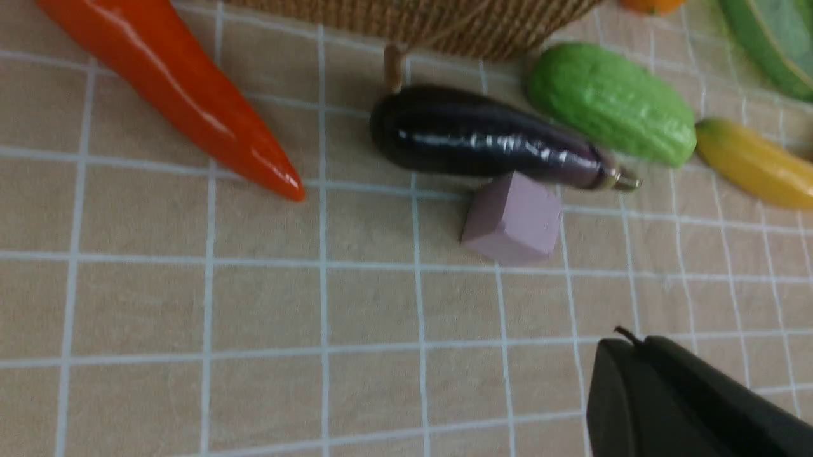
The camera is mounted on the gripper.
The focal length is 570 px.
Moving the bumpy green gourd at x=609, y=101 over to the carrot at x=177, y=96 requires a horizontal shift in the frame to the left.
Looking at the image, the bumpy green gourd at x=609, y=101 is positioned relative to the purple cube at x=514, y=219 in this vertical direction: up.
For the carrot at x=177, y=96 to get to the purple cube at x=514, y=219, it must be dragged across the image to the right.
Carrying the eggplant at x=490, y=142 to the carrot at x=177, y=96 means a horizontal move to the left in the frame.
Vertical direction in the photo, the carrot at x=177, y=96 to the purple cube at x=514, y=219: down.
